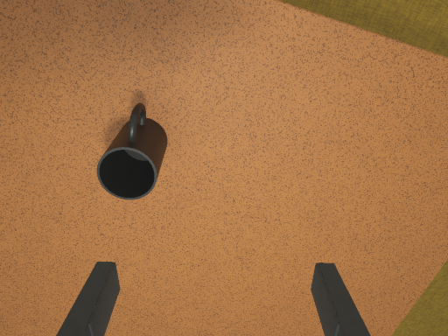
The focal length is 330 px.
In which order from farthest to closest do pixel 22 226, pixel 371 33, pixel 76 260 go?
pixel 76 260, pixel 22 226, pixel 371 33

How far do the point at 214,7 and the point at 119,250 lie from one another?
427 millimetres

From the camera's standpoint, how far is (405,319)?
174.2 centimetres

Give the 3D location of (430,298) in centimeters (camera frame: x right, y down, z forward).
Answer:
(104.5, 65.9, 168.0)

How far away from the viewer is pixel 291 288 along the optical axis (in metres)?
0.651

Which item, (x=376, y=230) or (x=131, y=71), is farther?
(x=376, y=230)

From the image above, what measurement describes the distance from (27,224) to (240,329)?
461 millimetres

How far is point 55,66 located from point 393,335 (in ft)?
6.742

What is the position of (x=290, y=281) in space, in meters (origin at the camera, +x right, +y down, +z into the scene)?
(0.128, 0.220, 0.643)

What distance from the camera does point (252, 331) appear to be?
70.3cm

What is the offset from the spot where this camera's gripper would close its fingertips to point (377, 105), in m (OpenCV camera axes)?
(0.232, -0.127, 0.392)

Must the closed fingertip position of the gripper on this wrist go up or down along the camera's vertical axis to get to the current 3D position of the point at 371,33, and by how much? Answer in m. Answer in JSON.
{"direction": "up", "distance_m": 0.216}

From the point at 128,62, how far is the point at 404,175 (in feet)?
1.533

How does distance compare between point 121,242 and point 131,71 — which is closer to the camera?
point 131,71

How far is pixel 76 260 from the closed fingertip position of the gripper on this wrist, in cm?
57.7

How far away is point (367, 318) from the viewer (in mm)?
698

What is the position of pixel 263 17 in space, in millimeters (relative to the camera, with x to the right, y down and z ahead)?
(51, -197, 435)

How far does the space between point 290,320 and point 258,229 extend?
0.247m

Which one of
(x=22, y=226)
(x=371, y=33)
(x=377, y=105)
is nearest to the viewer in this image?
(x=371, y=33)

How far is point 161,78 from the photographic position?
1.522 ft

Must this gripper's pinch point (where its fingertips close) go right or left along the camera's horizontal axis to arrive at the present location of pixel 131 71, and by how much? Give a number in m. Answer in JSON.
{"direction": "left", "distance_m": 0.125}

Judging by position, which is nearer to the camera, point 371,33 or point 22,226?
point 371,33

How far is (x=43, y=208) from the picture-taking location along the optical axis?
1.797 feet

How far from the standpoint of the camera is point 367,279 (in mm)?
650

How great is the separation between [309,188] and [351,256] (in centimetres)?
17.8

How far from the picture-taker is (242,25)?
438mm

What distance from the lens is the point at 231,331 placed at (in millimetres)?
699
